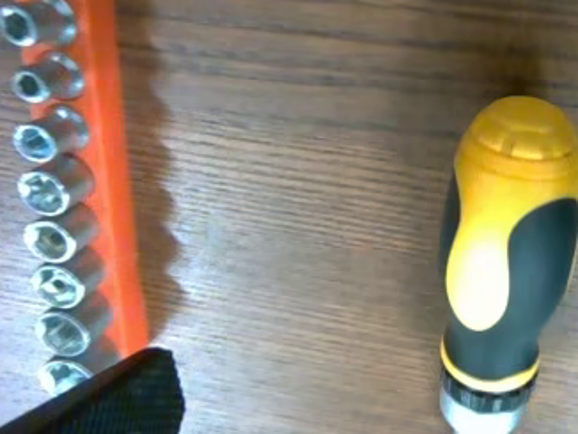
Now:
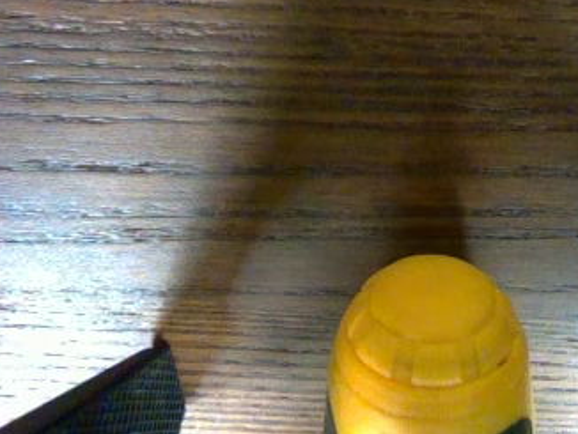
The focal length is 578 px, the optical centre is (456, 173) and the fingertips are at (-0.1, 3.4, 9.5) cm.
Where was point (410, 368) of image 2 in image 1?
[512, 146]
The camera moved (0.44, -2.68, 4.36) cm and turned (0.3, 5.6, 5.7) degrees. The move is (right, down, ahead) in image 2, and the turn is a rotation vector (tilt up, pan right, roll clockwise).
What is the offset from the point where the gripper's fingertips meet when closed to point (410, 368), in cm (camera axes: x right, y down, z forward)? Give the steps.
Match in image 1: (512, 146)
Lens distortion: small
Corrected for the turn = (512, 146) rotated by (-0.3, -5.6, -5.7) degrees = (453, 147)
Disparity in y = 147 - 368 = -221 px
Pixels from centre = 147 - 173 = -26 px
Depth = (focal length · move down - pixels from centre · move ahead) / disparity = (578 · (-2.68) - (-26) · 4.36) / (-221) = (-1549.04 - (-113.36)) / (-221) = -1435.68 / (-221) = 6.5 cm
Right of the camera = (x - centre x) · depth / focal length = (410 - 456) · 6.5 / 578 = -0.5 cm
Down from the camera = (y - centre y) · depth / focal length = (368 - 173) · 6.5 / 578 = 2.2 cm
From the fingertips = (right, down, depth) - fingertips = (-0.5, 2.2, 6.5) - (-0.1, 3.4, 9.5) = (-0.4, -1.2, -3.0) cm
If I closed now, would that point be between the fingertips? no
